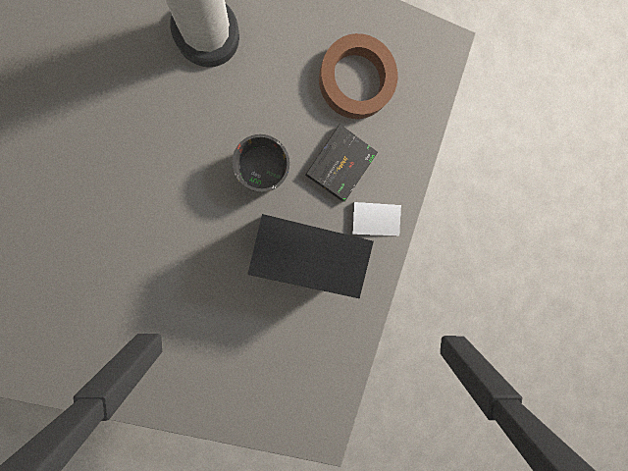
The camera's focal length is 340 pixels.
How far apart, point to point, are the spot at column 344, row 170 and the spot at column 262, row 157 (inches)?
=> 4.8 inches
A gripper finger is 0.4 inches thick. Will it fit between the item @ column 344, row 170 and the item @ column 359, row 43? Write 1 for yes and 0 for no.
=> 1
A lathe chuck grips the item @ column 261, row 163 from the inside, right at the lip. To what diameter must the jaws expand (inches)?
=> 2.6 inches
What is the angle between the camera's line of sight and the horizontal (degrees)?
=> 81°
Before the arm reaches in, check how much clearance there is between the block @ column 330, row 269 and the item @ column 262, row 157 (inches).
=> 1.2 inches
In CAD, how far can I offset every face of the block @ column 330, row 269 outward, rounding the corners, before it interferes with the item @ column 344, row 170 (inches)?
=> 1.9 inches
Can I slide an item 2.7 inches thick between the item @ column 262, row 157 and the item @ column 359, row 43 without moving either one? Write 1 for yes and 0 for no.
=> 1
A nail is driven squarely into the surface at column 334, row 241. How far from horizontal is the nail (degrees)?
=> 90°
